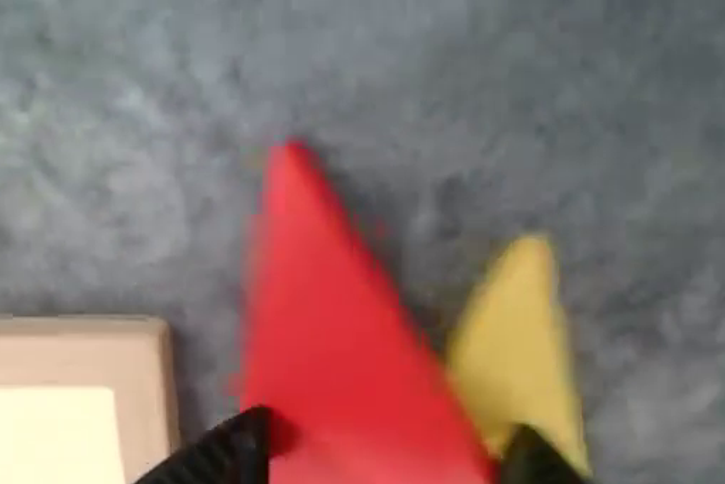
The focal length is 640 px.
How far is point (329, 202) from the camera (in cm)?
10.6
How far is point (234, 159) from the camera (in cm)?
10.9
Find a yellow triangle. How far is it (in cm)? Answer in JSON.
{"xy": [508, 355], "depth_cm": 11.7}
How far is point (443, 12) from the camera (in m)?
0.10
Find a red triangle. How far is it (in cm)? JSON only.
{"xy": [375, 444], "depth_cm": 11.7}
